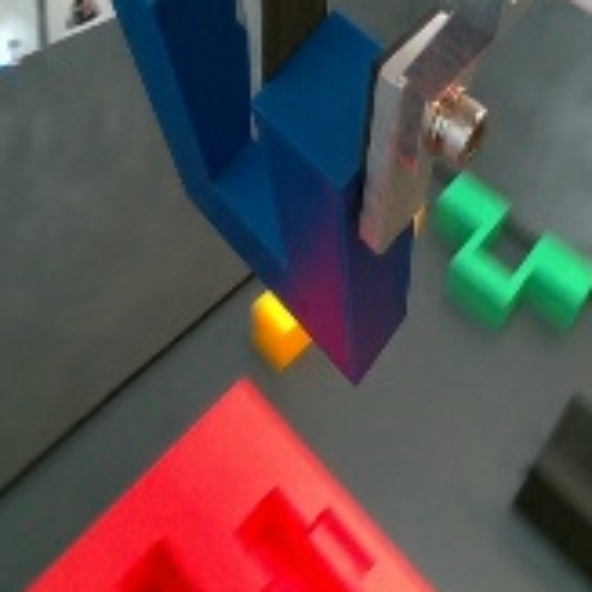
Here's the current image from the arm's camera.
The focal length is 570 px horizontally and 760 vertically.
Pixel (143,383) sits 18.9 in from the camera.
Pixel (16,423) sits 16.4 in from the camera.
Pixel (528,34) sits 24.9 in from the camera.
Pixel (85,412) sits 17.7 in from the camera.
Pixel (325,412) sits 18.9 in from the camera.
